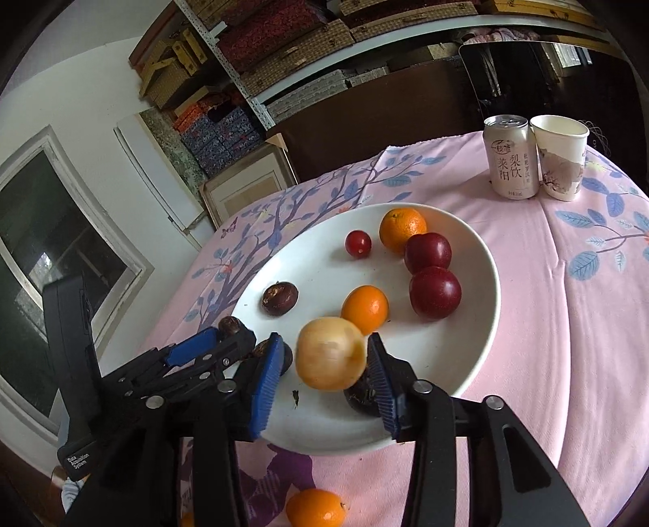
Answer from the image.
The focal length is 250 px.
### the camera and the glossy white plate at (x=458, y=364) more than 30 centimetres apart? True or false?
false

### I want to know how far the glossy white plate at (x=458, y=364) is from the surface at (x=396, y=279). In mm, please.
109 millimetres

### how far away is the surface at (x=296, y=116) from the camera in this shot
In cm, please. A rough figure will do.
94 centimetres

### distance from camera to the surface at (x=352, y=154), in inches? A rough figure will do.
39 inches

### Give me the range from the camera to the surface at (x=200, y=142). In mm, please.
1213 millimetres

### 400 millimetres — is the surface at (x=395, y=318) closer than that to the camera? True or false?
true

